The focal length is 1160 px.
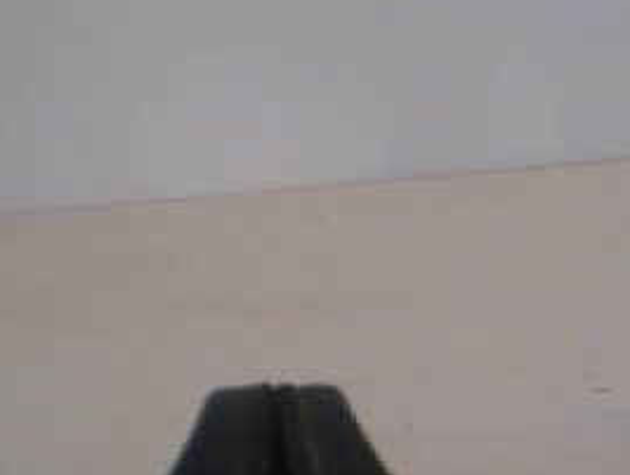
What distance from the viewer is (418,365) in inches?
20.92

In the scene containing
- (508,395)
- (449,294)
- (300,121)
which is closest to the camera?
(508,395)

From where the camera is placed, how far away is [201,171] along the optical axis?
0.707m

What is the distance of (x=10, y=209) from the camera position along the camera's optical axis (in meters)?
0.721

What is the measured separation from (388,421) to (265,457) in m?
0.402

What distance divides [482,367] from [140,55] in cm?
27.8

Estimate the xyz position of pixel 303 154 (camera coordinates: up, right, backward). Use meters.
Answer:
(0.050, -0.007, -0.702)

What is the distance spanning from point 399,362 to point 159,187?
9.44 inches

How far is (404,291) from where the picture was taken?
23.25 inches

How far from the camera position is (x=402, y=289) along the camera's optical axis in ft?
1.946

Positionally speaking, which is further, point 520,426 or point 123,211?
point 123,211

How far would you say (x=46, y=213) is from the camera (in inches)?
28.43

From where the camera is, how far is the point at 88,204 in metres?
0.719

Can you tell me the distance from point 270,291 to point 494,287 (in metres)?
0.114

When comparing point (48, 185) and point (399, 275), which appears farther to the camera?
point (48, 185)

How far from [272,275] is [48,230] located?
0.164 metres

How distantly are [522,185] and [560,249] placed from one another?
8.4 cm

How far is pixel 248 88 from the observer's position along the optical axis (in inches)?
26.68

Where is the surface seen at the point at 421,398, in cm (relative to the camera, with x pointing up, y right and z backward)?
(-6.9, 4.5, -50.7)

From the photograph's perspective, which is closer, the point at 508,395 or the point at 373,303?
the point at 508,395

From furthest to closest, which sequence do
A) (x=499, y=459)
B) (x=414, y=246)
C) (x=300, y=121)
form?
(x=300, y=121) → (x=414, y=246) → (x=499, y=459)

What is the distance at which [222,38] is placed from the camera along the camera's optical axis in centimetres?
66.1

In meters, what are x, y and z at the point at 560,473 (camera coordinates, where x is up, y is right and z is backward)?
(-0.090, 0.093, -0.458)
